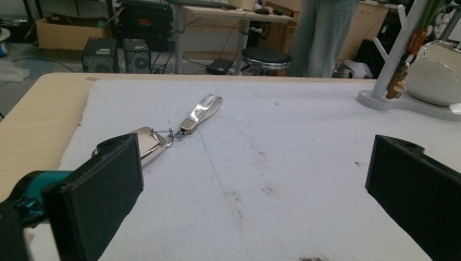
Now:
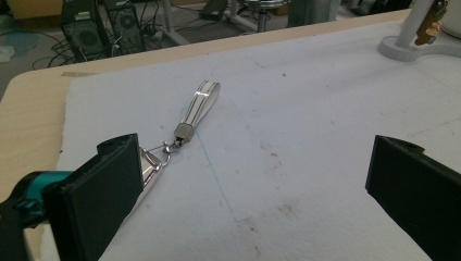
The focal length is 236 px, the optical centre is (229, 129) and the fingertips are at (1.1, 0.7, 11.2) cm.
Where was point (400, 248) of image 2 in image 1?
[363, 229]
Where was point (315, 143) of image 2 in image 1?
[298, 150]
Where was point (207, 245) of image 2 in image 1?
[196, 204]
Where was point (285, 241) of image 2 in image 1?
[264, 212]
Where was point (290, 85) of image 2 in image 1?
[281, 111]
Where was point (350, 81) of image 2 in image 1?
[331, 115]
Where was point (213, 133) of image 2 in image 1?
[212, 132]
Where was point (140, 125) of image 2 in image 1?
[151, 118]
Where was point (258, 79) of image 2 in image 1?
[254, 103]
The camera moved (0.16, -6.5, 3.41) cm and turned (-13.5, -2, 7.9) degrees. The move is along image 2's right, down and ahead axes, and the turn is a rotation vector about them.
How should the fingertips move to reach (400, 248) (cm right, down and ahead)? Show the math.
In image 1: (363, 229)
Lens distortion: small
With the camera's turn undone = (363, 229) rotated by (13.5, 2, -7.9) degrees = (374, 151)
Shift in y = 151 - 248 = -97 px
Pixels from centre = 151 - 129 = 22 px
Depth = (focal length * move down - pixels from centre * move ahead) / shift = (236 * (-6.5) - 22 * 3.41) / (-97) = (-1534 - 75.02) / (-97) = -1609.02 / (-97) = 16.6 cm
Right of the camera: about 12.2 cm
Down from the camera: about 8.5 cm
From the fingertips = (right, down, depth) - fingertips = (12.2, 8.5, 16.6) - (1.1, 0.7, 11.2) = (11.1, 7.8, 5.4) cm
Between the fingers? no
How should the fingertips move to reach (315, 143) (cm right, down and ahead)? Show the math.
In image 1: (298, 150)
Lens distortion: small
With the camera's turn undone = (298, 150) rotated by (13.5, 2, -7.9) degrees = (306, 84)
Shift in y = 84 - 143 = -59 px
Pixels from centre = 84 - 129 = -45 px
Depth = (focal length * move down - pixels from centre * move ahead) / shift = (236 * (-6.5) - (-45) * 3.41) / (-59) = (-1534 - (-153.45)) / (-59) = -1380.55 / (-59) = 23.4 cm
Right of the camera = (x - centre x) * depth / focal length = (315 - 229) * 23.4 / 236 = 8.5 cm
Down from the camera = (y - centre y) * depth / focal length = (143 - 129) * 23.4 / 236 = 1.4 cm
From the fingertips = (right, down, depth) - fingertips = (8.5, 1.4, 23.4) - (1.1, 0.7, 11.2) = (7.4, 0.7, 12.2) cm
Between the fingers? no
